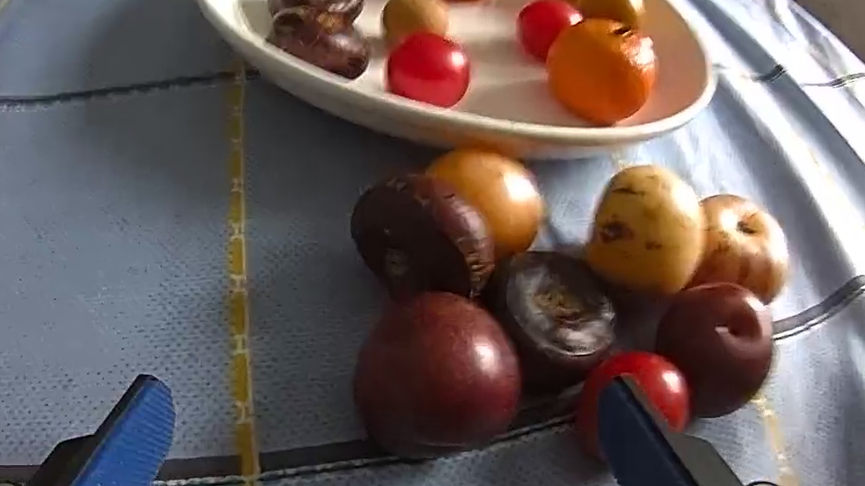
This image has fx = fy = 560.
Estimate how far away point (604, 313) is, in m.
0.15
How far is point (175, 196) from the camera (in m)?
0.18
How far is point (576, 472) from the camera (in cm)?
13.3
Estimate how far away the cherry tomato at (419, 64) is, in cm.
20.4
